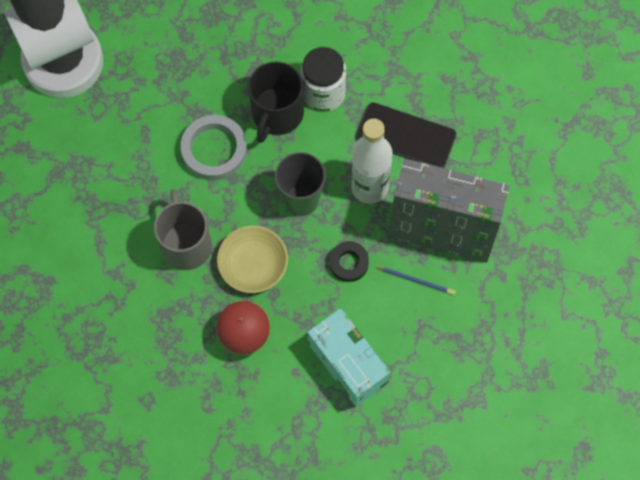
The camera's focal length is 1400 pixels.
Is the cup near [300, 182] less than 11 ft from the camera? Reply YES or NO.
YES
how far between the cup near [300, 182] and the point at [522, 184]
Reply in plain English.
The distance from the cup near [300, 182] to the point at [522, 184] is 1.2 ft.
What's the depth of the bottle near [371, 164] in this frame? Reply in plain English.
The bottle near [371, 164] appears at a camera distance of 6.9 ft.
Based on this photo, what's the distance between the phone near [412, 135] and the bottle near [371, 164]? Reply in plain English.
Measured in 3D, the distance from the phone near [412, 135] to the bottle near [371, 164] is 0.6 ft.
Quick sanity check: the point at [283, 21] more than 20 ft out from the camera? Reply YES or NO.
NO
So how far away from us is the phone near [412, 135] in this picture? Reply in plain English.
In this image, the depth of the phone near [412, 135] is roughly 7.4 ft.
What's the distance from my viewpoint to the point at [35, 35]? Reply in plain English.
The distance from the camera to the point at [35, 35] comes out to 7.1 ft.
